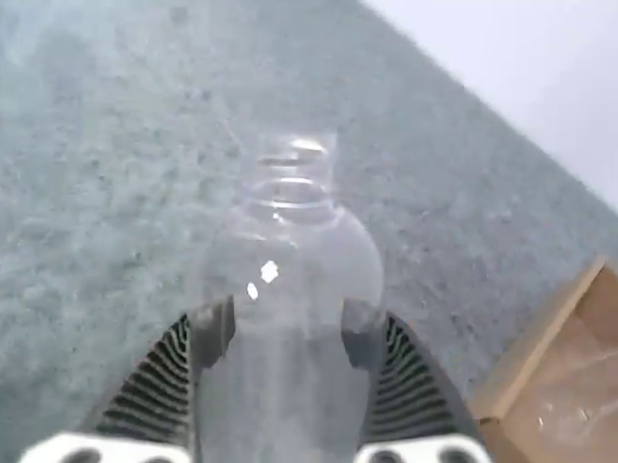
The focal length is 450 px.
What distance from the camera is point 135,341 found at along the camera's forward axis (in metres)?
0.246

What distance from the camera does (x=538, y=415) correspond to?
1.048 ft

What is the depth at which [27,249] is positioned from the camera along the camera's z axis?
10.18 inches

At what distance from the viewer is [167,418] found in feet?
0.276

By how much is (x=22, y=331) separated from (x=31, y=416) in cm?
4.4

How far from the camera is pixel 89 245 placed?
0.879 ft

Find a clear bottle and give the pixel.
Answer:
(287, 240)

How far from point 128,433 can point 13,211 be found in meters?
0.241

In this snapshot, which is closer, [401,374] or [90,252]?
[401,374]

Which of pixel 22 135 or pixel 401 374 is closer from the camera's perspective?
pixel 401 374

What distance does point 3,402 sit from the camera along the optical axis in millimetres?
218

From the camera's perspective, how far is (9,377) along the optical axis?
0.733ft

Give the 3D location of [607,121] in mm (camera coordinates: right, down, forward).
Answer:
(302, -112, 450)

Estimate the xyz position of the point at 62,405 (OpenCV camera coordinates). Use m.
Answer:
(-0.122, 0.086, 0.224)

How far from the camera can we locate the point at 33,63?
0.336 metres

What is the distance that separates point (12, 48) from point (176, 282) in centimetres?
23.3

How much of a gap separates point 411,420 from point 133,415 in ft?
0.168
